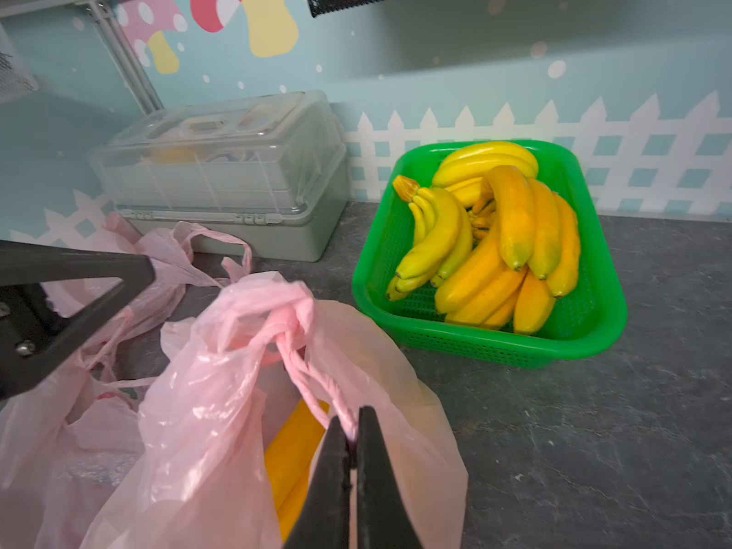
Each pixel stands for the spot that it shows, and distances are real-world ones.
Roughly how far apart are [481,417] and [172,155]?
548 mm

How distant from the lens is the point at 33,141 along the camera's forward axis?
0.506 metres

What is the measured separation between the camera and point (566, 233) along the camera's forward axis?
359mm

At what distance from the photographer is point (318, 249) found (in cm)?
52.7

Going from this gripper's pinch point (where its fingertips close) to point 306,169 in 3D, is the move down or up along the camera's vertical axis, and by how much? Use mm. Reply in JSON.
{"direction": "up", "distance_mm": 198}

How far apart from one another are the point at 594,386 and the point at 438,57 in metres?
0.472

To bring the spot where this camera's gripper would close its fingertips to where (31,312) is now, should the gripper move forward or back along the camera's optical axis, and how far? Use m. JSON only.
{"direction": "forward", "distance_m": 0.051}

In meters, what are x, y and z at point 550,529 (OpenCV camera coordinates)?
(0.158, 0.205, 0.282)

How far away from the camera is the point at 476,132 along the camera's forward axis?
1.782 feet

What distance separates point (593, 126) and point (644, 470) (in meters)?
0.436

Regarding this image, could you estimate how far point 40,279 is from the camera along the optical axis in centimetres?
14.3

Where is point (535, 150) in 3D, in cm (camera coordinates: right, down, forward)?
(27.3, -18.8, 50.8)

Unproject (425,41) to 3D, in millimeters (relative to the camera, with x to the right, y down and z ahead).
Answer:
(91, -338, 475)

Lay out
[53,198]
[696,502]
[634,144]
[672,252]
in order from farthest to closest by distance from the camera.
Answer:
[53,198] → [634,144] → [672,252] → [696,502]

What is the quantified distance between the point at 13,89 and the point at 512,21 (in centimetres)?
68.8

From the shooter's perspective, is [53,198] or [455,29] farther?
[53,198]

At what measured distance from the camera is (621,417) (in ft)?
1.088

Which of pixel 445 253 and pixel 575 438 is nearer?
pixel 575 438

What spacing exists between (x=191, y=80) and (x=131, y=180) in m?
0.265

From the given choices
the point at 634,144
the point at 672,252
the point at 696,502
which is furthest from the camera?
the point at 634,144

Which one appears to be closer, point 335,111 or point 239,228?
point 239,228

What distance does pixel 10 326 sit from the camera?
139 millimetres

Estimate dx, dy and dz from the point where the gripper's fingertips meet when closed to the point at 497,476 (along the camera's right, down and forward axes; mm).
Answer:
(131, 134, 215)

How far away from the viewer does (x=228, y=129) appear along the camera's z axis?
1.460ft

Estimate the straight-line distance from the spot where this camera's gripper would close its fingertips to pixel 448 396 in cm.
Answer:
29.7

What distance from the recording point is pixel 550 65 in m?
0.455

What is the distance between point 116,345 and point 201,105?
42.1 centimetres
